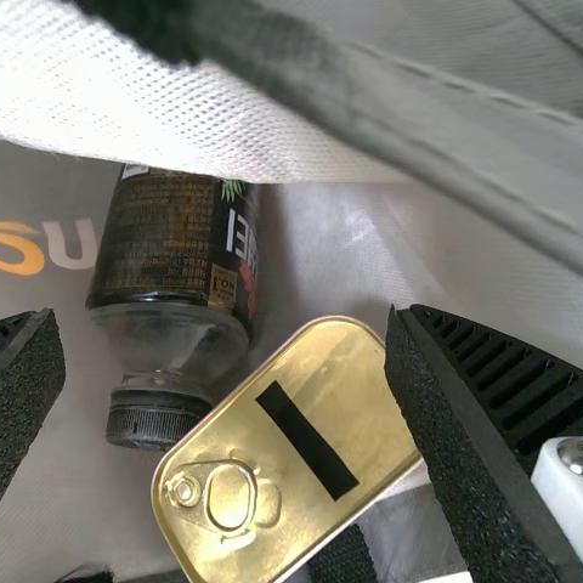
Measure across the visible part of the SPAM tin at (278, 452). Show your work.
Physical span: about 5.9 cm
Opposite edges: (229, 396), (344, 526)
Span in the image = sqrt((344 - 229)^2 + (526 - 396)^2) = 174 px
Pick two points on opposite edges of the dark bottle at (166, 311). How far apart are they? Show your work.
Physical span: about 6.6 cm
Opposite edges: (86, 298), (251, 325)
Span in the image = sqrt((251 - 86)^2 + (325 - 298)^2) = 167 px
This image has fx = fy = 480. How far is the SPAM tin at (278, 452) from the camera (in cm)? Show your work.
Depth = focal length * physical span / span in the image = 480 * 5.9 / 174 = 16.3 cm
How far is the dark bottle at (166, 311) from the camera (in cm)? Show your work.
Depth = focal length * physical span / span in the image = 480 * 6.6 / 167 = 19.0 cm
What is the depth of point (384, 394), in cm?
17.2
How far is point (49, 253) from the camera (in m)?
0.243
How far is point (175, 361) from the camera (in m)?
0.183
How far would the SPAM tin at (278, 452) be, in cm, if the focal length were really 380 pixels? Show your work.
Depth = focal length * physical span / span in the image = 380 * 5.9 / 174 = 12.9 cm
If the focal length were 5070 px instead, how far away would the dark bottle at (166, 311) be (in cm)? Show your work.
Depth = focal length * physical span / span in the image = 5070 * 6.6 / 167 = 200.4 cm
